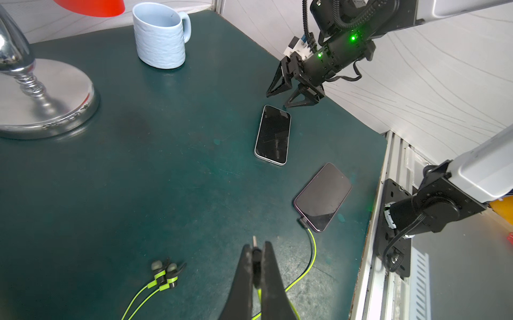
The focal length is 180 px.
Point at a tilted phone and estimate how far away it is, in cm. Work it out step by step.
Location: (272, 135)
Opposite edges: (258, 132), (289, 138)
Apparent size = sqrt((289 - 258)^2 + (138 - 132)^2) = 32 px
True size ≈ 7.4 cm
Distance from the camera = focal length * true size / apparent size = 180 * 7.4 / 32 = 41.6 cm
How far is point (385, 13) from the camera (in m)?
0.255
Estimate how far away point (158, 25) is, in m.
0.394
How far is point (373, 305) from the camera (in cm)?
28.9
